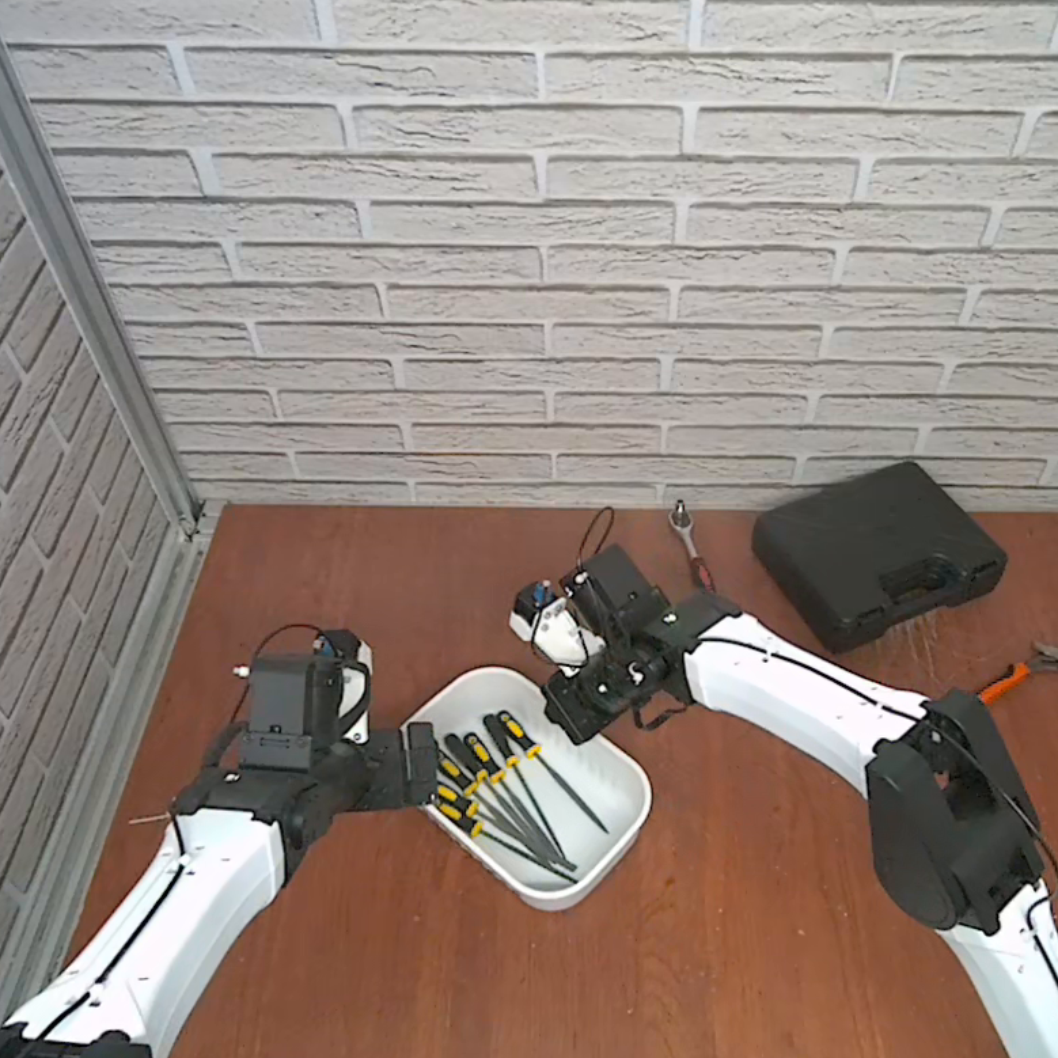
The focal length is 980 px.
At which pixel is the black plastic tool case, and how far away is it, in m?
(859, 560), 1.139 m
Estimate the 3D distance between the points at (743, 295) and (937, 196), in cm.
20.9
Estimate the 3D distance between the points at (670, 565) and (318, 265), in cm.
50.4
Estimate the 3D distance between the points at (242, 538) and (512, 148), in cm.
57.5
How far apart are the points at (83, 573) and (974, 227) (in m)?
0.983
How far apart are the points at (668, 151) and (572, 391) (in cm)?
29.6
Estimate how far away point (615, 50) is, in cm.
85.2
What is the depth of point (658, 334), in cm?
108.1
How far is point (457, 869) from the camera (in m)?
0.927
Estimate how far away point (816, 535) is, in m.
1.157
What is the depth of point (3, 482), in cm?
89.8
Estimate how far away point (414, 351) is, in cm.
109.0
